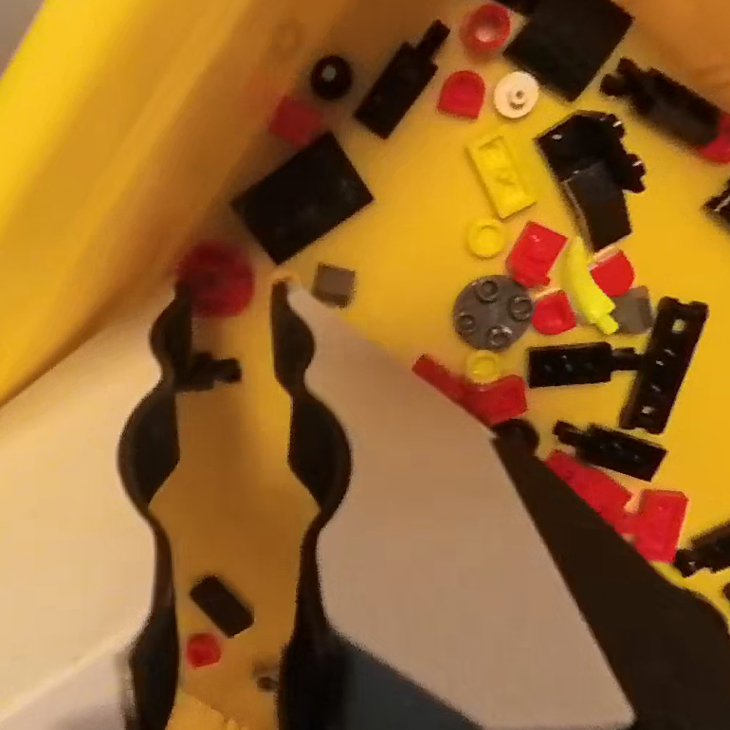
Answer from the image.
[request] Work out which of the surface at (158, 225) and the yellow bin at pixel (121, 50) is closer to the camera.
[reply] The yellow bin at pixel (121, 50).
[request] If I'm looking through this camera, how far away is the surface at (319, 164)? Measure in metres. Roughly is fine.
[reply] About 0.15 m.
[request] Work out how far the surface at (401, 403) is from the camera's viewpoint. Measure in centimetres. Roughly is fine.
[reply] About 10 cm.
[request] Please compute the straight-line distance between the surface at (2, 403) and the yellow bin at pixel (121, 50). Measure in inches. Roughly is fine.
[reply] About 2 in.
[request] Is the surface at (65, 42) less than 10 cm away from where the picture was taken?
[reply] Yes.
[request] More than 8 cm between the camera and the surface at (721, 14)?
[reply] Yes.
